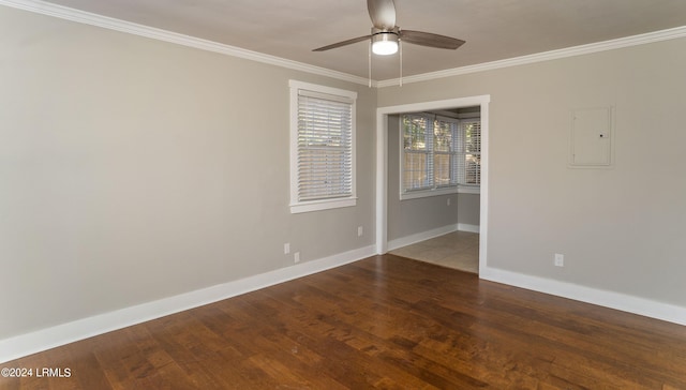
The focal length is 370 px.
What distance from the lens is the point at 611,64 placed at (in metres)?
3.60

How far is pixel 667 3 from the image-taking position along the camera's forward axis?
2.68 metres

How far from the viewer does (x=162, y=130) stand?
11.2 ft

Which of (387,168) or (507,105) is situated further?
(387,168)

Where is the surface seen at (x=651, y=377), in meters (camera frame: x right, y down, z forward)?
(2.07, 1.23, 2.48)

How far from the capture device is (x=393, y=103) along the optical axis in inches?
212

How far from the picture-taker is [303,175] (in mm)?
4633

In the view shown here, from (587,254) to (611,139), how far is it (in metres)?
1.18

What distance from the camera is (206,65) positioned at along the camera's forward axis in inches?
145

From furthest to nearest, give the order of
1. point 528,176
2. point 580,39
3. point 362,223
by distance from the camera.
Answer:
1. point 362,223
2. point 528,176
3. point 580,39

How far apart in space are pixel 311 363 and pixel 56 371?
1768mm

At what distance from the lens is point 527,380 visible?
2.43 meters

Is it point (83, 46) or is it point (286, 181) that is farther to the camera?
point (286, 181)

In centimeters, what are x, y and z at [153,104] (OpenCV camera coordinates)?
(-172, -82, 335)

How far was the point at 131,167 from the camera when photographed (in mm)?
3242

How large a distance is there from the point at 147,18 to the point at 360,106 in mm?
2967

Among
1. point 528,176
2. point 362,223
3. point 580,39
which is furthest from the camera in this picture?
point 362,223

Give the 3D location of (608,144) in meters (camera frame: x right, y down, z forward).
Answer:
(2.63, -0.50, 3.66)

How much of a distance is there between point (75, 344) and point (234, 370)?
4.63ft

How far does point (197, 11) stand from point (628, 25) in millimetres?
3554

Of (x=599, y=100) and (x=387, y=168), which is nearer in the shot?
(x=599, y=100)

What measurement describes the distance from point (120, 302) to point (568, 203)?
4.48 metres

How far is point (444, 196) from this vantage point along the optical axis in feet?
23.5
